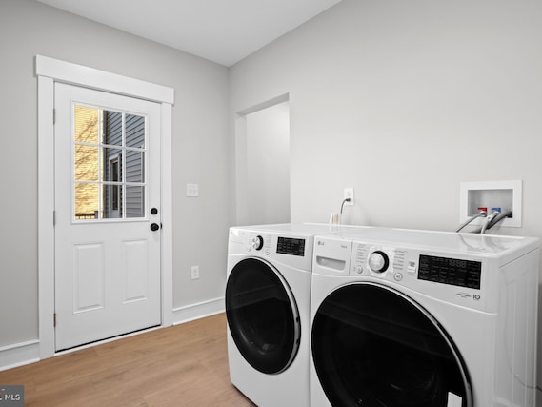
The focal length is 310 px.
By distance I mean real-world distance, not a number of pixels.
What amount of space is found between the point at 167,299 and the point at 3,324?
1.05 meters

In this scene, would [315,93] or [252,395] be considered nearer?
[252,395]

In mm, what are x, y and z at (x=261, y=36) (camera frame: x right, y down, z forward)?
(-78, -1339, 2477)

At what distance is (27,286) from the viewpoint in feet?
6.38

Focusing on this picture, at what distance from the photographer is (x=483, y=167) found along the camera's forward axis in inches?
57.9

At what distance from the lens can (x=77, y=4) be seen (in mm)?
2026

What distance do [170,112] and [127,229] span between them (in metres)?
1.03

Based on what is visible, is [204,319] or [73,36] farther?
[204,319]

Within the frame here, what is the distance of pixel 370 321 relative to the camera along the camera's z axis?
101cm

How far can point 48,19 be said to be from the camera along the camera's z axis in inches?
79.7

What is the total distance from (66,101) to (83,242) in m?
0.99

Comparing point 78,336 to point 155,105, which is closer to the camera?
point 78,336

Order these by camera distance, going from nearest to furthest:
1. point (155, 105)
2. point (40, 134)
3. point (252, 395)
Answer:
1. point (252, 395)
2. point (40, 134)
3. point (155, 105)

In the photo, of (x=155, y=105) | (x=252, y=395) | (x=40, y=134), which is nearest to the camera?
(x=252, y=395)

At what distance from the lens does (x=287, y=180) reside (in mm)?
3580

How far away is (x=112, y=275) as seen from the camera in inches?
90.1

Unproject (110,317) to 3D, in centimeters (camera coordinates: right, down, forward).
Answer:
(-120, 85, 227)

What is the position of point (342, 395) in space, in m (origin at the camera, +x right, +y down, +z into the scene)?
(0.25, 0.68, 1.11)

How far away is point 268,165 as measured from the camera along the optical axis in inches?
130

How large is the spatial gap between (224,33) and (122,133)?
1.12m

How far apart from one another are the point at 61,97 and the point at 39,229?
2.96 ft

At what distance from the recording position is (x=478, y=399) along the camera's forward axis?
31.6 inches

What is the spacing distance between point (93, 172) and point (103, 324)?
3.66 feet
